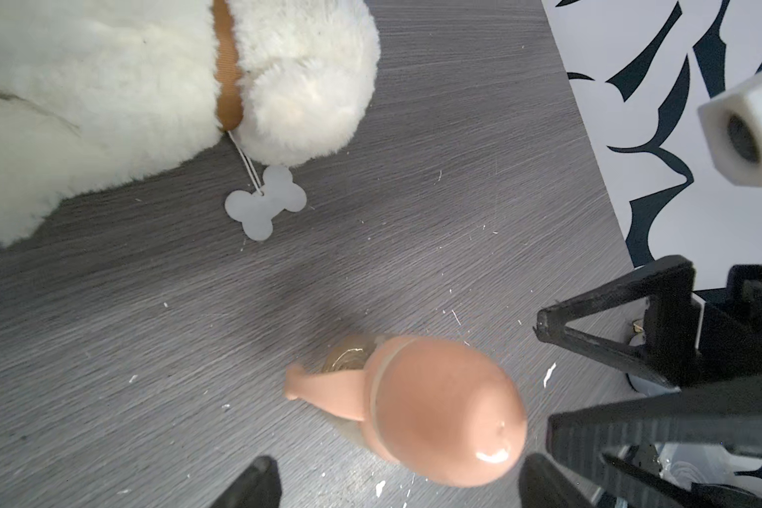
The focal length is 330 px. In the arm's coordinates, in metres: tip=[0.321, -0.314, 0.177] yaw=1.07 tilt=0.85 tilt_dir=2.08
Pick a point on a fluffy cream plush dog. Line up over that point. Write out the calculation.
Fluffy cream plush dog: at (62, 97)
Spot straight below the gripper: (272, 412)
Error right in the picture ≈ -0.109 m
Error up in the picture ≈ 0.128 m
Picture right, in the arm's axes = (cos(yaw), sin(yaw)) = (cos(1.07), sin(1.07)) = (0.480, 0.877)
Picture up, in the arm's axes = (-sin(yaw), cos(yaw)) = (-0.877, 0.480)
Move = error right × picture right + error up × picture up = -0.109 × (0.480, 0.877) + 0.128 × (-0.877, 0.480) = (-0.165, -0.034) m
Goal = tip + move = (0.321, -0.314) + (-0.165, -0.034) = (0.156, -0.348) m
Length of the move = √((-0.165)² + (-0.034)²) = 0.168 m
Lined up already (within 0.02 m)? 0.168 ≥ 0.02, so no
